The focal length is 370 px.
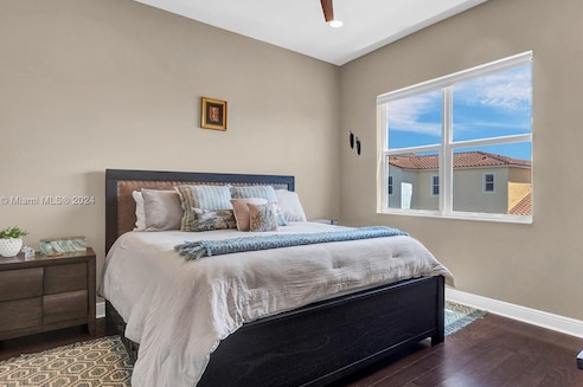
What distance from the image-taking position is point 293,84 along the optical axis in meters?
4.50

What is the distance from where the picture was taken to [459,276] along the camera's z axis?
3.45 m

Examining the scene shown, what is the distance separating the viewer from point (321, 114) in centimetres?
478

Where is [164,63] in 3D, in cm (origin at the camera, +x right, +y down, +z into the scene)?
(-118, -121, 363)

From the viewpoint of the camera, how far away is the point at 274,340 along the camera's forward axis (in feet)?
5.94

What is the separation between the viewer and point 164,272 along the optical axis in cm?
190

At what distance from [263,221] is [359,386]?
139 cm

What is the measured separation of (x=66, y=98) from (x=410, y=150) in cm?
325

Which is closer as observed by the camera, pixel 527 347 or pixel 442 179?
pixel 527 347

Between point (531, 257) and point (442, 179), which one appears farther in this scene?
point (442, 179)

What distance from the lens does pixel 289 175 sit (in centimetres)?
446

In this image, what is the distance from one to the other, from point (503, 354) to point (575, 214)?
1.18 metres

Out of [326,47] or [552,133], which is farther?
[326,47]

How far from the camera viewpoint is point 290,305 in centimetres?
186

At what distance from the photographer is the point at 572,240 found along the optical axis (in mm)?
2626

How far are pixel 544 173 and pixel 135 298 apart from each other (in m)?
3.03

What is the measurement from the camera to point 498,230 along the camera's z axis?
123 inches

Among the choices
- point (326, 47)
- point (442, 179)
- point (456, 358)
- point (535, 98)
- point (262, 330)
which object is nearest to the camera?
point (262, 330)

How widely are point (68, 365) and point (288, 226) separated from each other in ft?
5.93

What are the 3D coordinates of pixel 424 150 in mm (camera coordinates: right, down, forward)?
(1428, -454, 3890)

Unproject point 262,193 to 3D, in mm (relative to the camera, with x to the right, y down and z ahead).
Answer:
(-267, 3, 3597)

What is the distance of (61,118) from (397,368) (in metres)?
3.16

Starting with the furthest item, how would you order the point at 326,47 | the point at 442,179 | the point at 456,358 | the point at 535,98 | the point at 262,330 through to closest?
the point at 326,47 > the point at 442,179 > the point at 535,98 > the point at 456,358 > the point at 262,330
